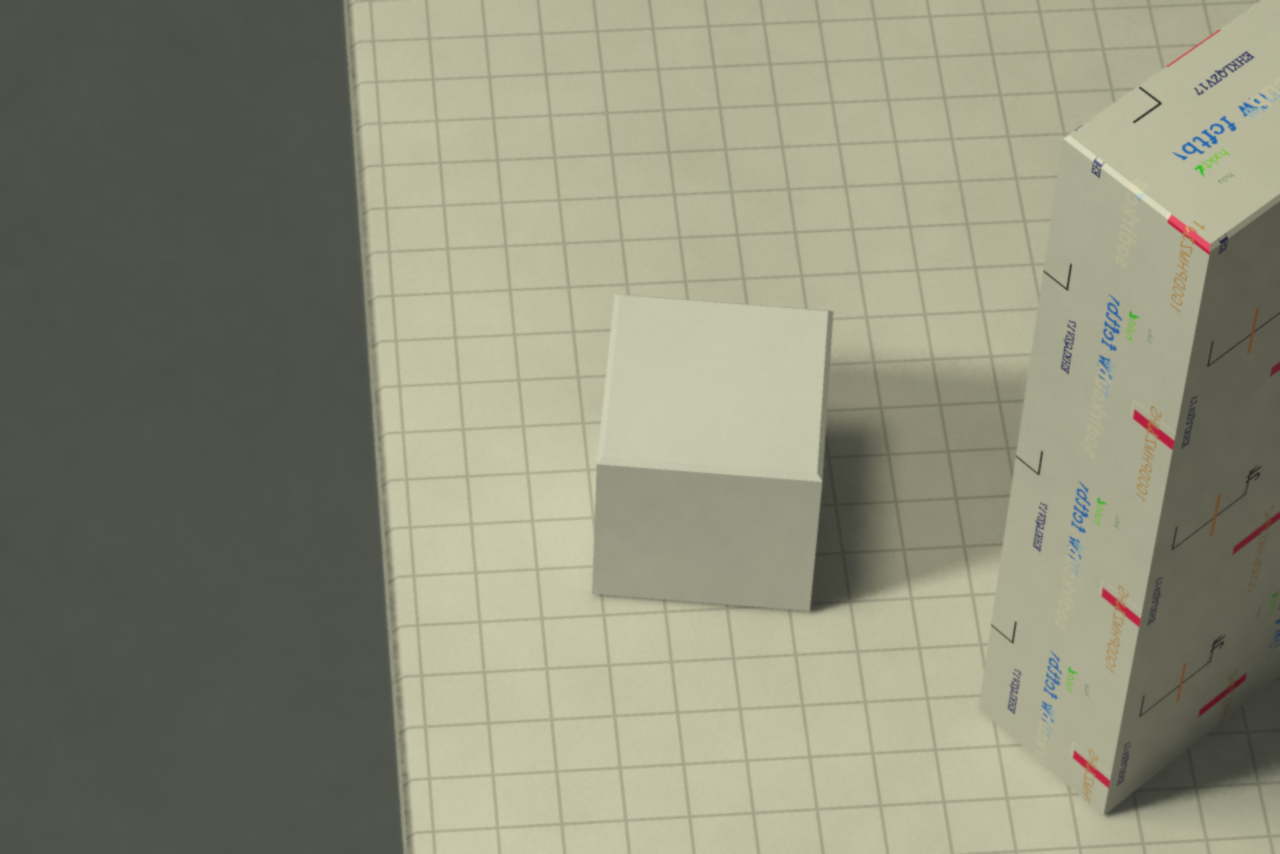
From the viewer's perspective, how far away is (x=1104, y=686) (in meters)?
0.919

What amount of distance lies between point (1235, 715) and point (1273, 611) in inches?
1.20

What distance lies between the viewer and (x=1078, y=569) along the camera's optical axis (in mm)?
903

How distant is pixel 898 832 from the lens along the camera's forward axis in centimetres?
94.4

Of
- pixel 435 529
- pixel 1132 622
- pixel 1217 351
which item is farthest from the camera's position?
pixel 435 529

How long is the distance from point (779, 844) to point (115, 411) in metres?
1.095

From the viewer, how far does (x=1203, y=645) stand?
928 mm

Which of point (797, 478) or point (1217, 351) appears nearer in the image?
point (1217, 351)

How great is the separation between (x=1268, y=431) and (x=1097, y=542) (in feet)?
0.128

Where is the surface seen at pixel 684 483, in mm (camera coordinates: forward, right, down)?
(947, 9, 11)

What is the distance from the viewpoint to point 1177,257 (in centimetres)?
82.2

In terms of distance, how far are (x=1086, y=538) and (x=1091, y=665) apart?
0.035 meters

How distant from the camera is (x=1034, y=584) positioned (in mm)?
919

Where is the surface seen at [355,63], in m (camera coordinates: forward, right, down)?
(1.076, -0.066, -0.084)

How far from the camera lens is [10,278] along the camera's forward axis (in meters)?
2.048

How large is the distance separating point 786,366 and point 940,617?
0.211 ft

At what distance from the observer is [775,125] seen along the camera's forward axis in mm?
1066

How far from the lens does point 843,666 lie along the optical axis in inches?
38.18

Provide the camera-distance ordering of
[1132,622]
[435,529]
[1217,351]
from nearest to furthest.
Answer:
1. [1217,351]
2. [1132,622]
3. [435,529]

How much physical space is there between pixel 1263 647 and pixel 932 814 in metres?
0.076

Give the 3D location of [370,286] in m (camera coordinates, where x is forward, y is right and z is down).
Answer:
(1.033, -0.060, -0.031)
